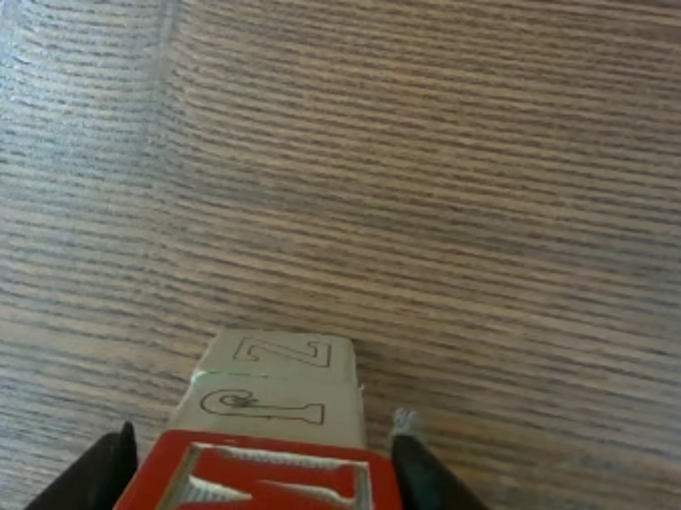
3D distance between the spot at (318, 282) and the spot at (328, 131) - 0.033 meters
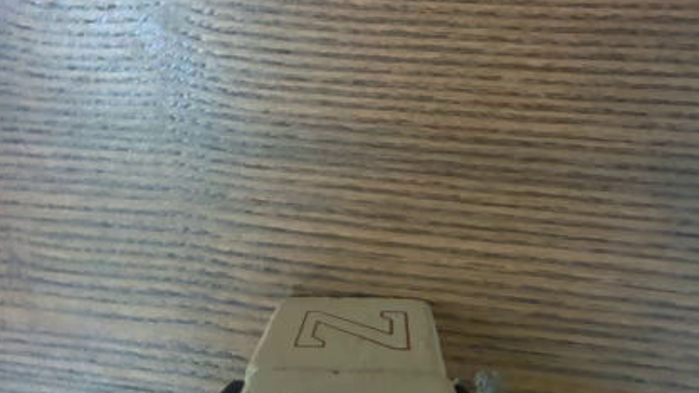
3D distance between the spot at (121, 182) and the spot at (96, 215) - 0.010 meters
